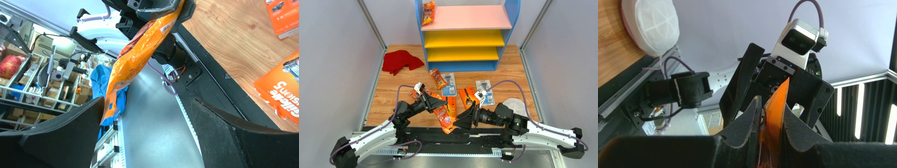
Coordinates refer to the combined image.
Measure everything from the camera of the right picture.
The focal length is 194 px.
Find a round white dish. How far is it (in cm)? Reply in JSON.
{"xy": [651, 18], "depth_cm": 42.6}
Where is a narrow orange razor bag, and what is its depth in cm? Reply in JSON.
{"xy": [773, 119], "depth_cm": 9.9}
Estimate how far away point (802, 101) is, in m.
0.291
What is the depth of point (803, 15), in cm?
76.6
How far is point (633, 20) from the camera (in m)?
0.405
